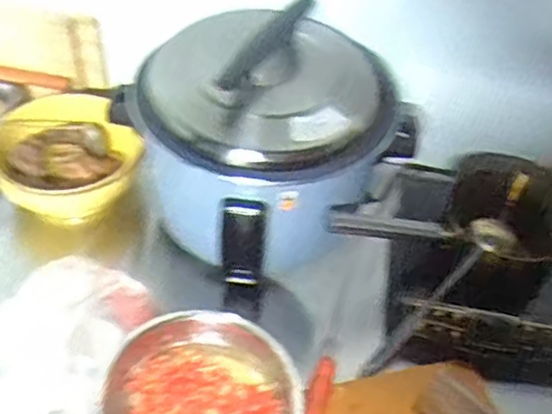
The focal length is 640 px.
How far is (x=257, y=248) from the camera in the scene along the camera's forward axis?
84.1cm

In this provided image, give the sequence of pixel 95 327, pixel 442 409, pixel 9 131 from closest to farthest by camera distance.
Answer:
pixel 442 409, pixel 95 327, pixel 9 131

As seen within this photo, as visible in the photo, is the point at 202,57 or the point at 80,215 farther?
the point at 80,215

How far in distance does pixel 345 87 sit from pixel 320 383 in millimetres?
390

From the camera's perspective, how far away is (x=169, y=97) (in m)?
0.776

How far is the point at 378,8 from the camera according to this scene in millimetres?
854

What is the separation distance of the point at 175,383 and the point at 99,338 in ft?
0.355

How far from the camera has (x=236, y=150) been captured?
772 mm

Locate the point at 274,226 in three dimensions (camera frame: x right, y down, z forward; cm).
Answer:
(-0.3, 2.4, 81.0)

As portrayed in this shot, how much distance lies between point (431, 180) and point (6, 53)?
0.739 metres

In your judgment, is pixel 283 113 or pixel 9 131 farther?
pixel 9 131

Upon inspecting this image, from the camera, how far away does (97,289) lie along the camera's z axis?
762 millimetres

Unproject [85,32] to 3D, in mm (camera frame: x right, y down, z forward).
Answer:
(-293, -267, 974)

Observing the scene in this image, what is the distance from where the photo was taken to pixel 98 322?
29.39 inches

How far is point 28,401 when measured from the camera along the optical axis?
74.8cm

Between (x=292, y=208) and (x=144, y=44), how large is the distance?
637mm

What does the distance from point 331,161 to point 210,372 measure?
300 mm

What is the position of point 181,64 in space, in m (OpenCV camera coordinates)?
(-0.115, -0.172, 0.778)

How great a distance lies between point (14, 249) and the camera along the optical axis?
0.974 meters

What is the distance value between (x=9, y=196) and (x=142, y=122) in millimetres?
276

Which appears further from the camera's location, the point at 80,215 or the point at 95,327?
the point at 80,215

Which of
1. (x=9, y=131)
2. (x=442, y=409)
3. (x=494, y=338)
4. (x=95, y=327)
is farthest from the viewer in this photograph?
(x=9, y=131)

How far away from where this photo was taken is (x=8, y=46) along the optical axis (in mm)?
1075
